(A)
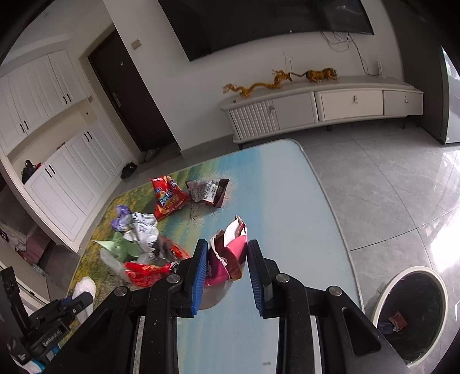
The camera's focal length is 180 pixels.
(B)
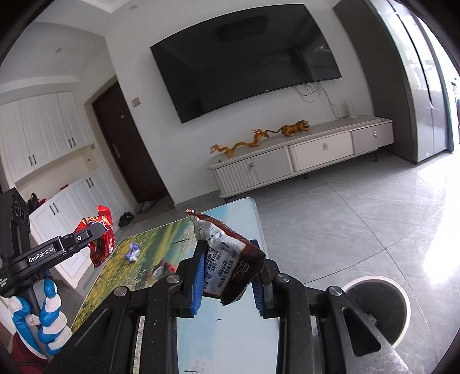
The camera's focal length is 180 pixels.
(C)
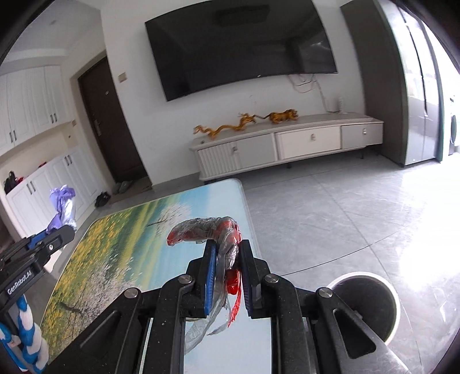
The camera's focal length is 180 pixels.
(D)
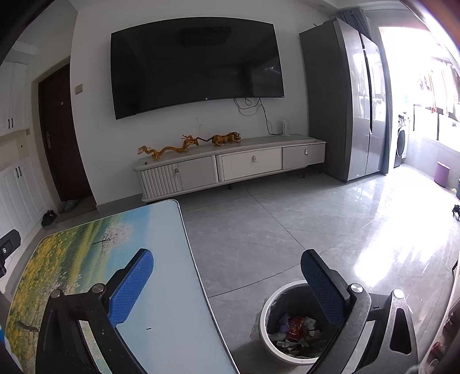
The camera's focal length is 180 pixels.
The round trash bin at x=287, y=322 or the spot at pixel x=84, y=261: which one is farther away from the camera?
the round trash bin at x=287, y=322
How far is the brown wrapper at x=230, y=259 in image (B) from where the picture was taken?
9.5 cm
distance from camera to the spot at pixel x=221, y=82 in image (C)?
120.7 cm
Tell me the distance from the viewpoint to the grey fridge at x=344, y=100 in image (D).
119.2 cm
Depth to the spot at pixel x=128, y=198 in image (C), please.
193.2 cm
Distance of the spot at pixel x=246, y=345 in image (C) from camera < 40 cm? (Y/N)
Y
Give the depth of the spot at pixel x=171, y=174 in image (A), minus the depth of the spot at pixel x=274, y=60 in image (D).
-85.4 cm
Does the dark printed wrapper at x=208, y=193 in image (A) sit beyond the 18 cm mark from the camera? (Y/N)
Y
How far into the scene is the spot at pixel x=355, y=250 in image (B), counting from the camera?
68.4 cm
